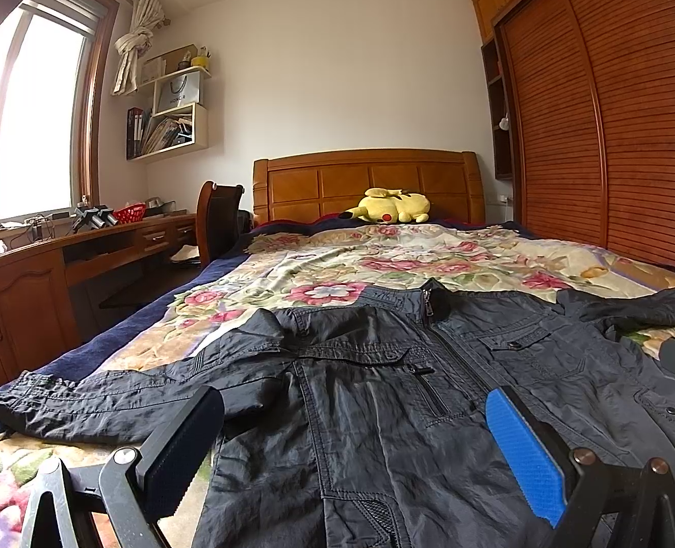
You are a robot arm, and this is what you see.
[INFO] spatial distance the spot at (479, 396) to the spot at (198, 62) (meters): 2.27
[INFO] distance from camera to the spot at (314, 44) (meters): 1.67
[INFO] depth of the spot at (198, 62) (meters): 1.57
